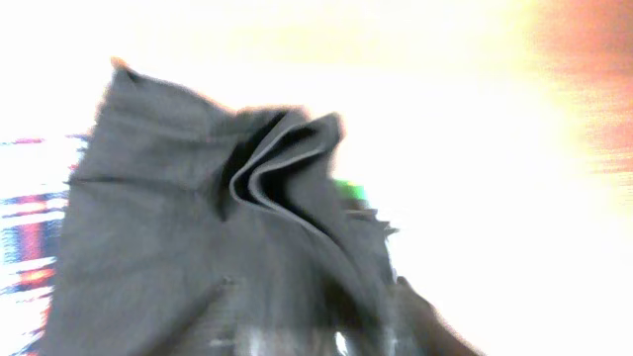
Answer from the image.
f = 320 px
- fingertip plane to the black garment at [179, 227]: 14 cm.
- the plaid garment at [29, 227] offset left or right of the jaws: Left by 21 cm.
- the black garment at [179, 227] side-to-side offset from the fingertips: Left by 11 cm.
- approach-axis distance from the jaw tips to the plaid garment at [29, 227]: 12 cm.
